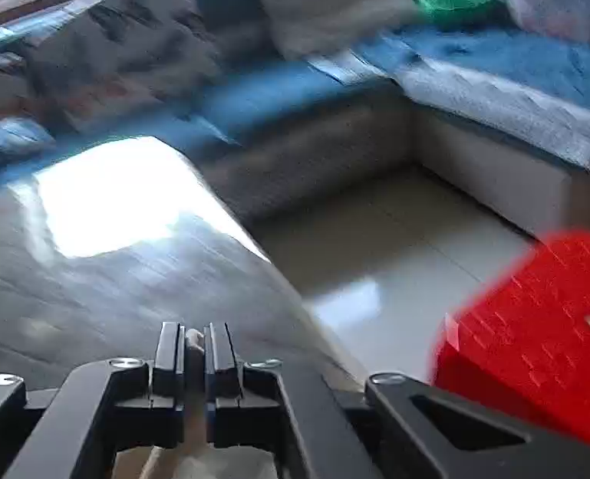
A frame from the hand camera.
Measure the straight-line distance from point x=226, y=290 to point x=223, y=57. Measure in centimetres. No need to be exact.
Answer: 183 cm
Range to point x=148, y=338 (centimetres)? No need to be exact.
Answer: 34 cm
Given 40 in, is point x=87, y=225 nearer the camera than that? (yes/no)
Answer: Yes
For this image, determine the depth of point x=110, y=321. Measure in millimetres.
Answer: 359 mm
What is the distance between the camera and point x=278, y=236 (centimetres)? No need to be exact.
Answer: 170 cm
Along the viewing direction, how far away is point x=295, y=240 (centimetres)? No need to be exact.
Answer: 166 cm
